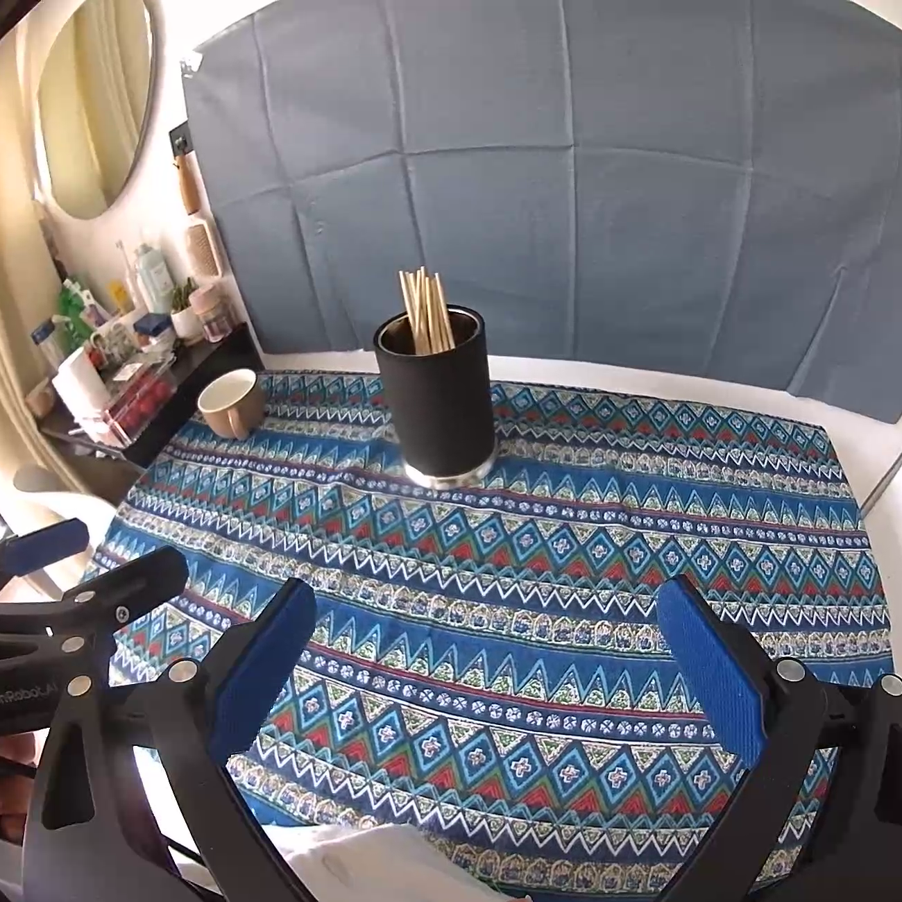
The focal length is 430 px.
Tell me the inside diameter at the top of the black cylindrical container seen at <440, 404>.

Approx. 3.6 inches

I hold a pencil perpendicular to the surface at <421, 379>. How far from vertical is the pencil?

Approx. 90°

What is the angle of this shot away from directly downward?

Approx. 46°

